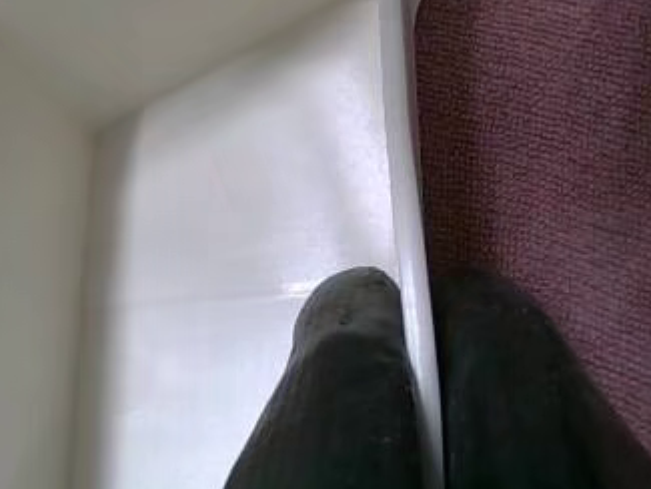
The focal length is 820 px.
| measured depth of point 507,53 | 12.0 centimeters |
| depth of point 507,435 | 6.3 centimeters |
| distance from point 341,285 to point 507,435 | 2.8 centimeters |
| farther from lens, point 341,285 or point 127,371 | Point 127,371 |
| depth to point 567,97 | 11.3 centimeters |
